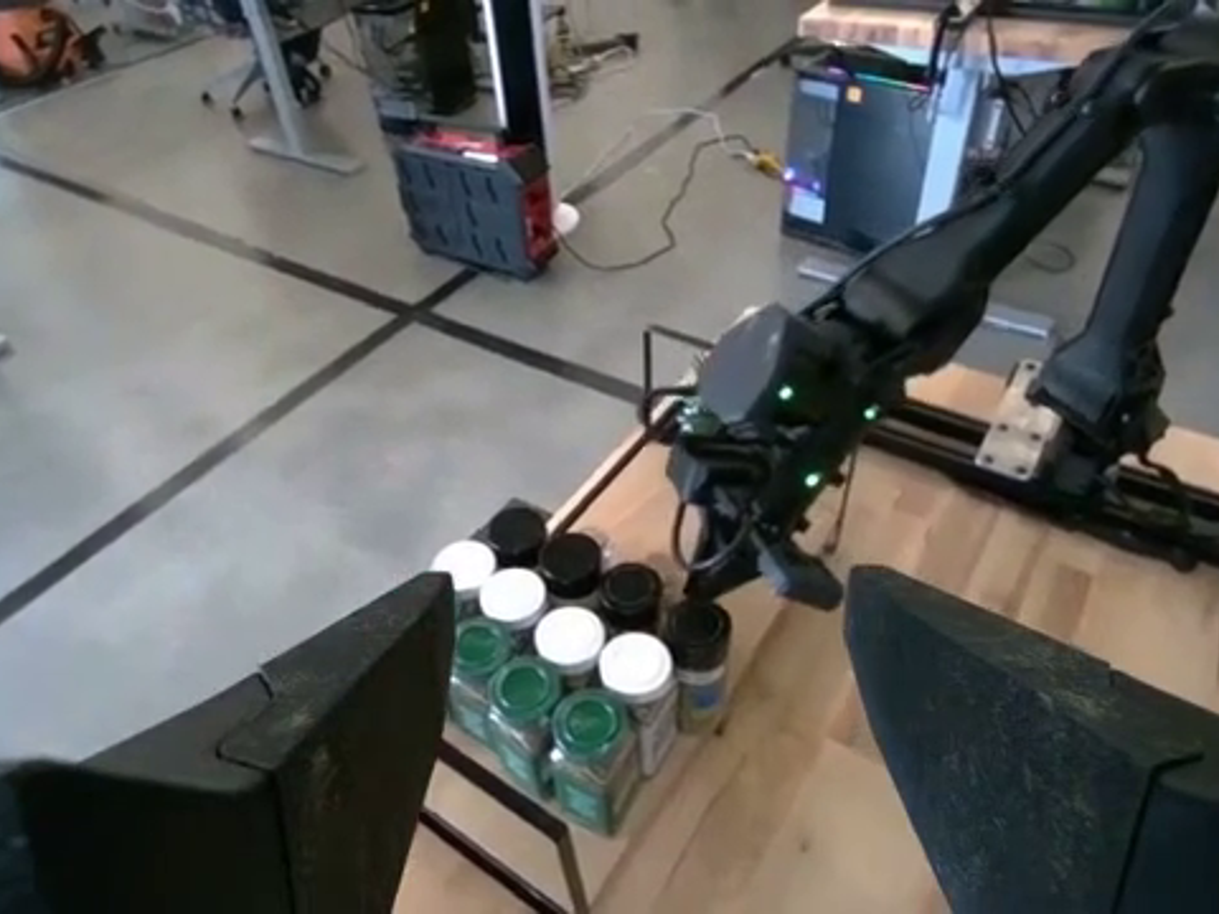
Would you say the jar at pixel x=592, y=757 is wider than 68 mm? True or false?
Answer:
false
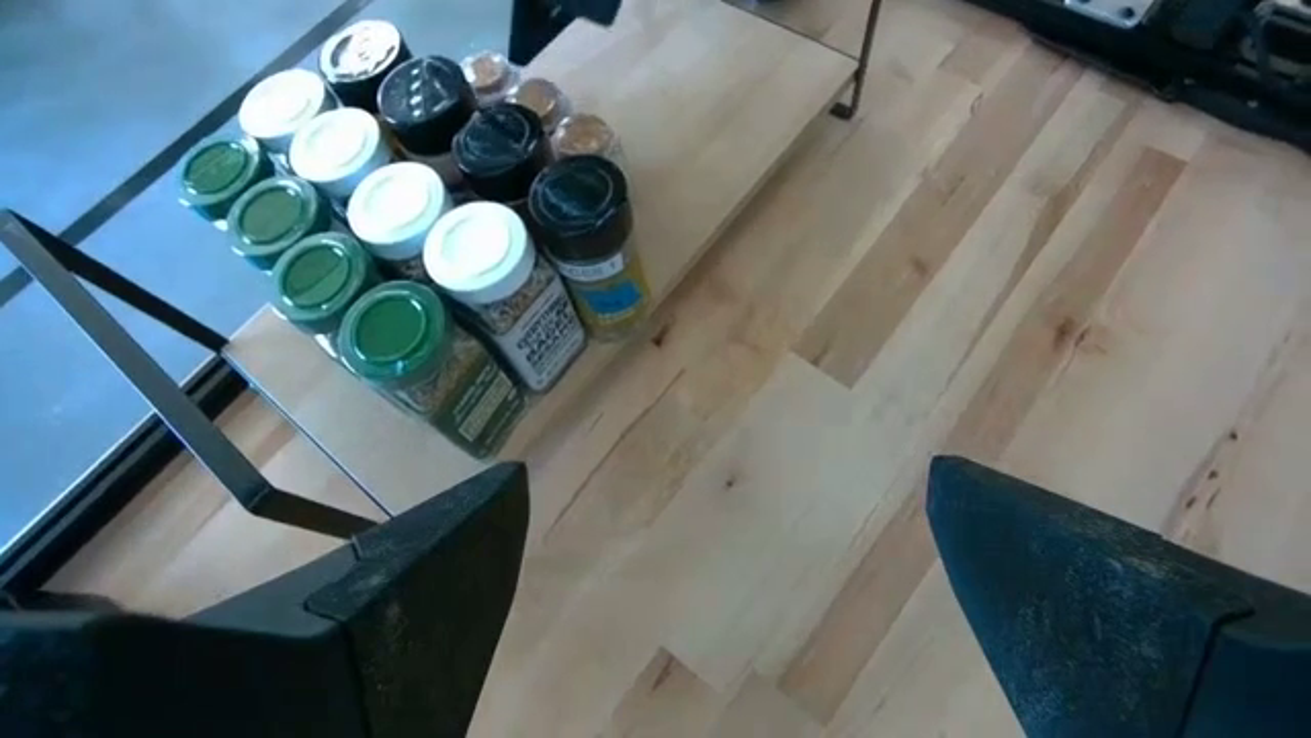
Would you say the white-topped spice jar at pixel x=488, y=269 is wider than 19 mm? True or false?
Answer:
true
